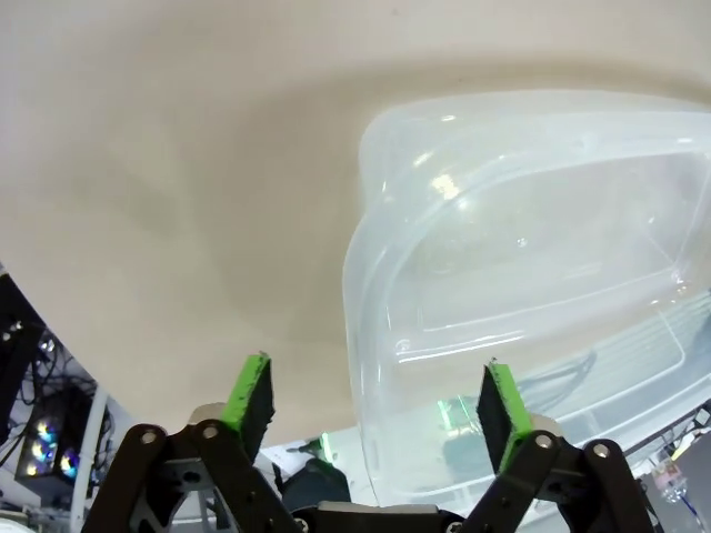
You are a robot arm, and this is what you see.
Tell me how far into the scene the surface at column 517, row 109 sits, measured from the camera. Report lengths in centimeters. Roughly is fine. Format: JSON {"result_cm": 17}
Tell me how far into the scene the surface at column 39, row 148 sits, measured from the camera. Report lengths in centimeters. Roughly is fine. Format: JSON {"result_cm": 14}
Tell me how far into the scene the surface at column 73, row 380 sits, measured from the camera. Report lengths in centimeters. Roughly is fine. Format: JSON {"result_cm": 138}
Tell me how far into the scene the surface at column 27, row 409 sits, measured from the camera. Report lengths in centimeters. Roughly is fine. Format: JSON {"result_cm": 128}
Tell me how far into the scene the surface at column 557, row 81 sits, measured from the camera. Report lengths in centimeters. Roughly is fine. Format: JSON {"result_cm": 16}
